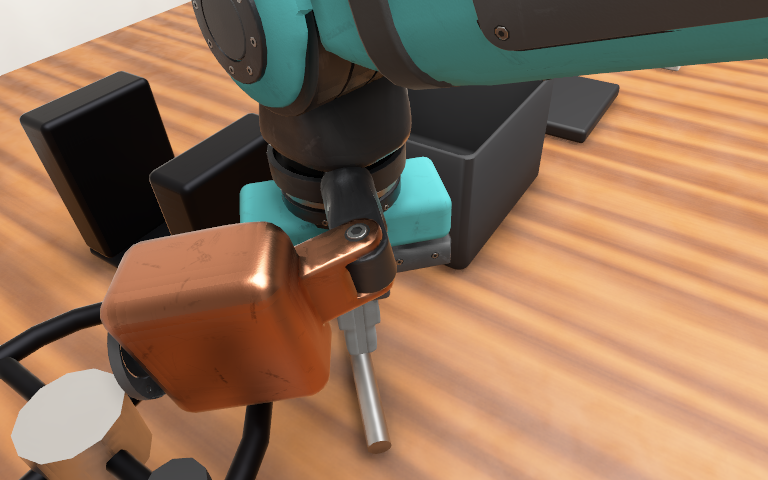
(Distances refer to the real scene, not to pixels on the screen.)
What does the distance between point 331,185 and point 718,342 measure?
347 millimetres

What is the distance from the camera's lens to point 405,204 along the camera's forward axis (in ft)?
0.927

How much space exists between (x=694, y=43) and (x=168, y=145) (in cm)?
48.5

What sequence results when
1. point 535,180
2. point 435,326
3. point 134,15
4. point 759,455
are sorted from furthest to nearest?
1. point 134,15
2. point 535,180
3. point 435,326
4. point 759,455

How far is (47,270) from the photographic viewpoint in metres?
0.512

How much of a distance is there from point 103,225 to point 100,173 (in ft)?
0.159

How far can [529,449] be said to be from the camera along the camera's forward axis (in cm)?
35.9

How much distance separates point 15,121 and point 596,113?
76.3 cm

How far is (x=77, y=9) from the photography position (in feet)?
3.999

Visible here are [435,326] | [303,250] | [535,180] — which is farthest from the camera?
[535,180]

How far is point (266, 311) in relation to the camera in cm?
17.2

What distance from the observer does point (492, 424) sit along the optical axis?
1.225ft

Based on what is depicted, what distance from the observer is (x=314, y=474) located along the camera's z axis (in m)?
0.353

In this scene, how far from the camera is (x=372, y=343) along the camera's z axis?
0.368 m

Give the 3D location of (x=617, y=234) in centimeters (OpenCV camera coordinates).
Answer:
(22.0, -0.5, 51.3)

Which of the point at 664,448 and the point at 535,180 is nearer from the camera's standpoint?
the point at 664,448

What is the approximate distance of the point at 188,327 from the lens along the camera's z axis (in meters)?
0.176

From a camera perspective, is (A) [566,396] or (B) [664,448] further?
(A) [566,396]

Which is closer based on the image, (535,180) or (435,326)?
(435,326)

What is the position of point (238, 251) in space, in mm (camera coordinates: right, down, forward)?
(-48, 4, 179)

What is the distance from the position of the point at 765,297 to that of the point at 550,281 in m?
0.171

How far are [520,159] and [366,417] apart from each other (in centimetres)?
27.8

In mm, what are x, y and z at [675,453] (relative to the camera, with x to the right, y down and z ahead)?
(189, 138, 352)
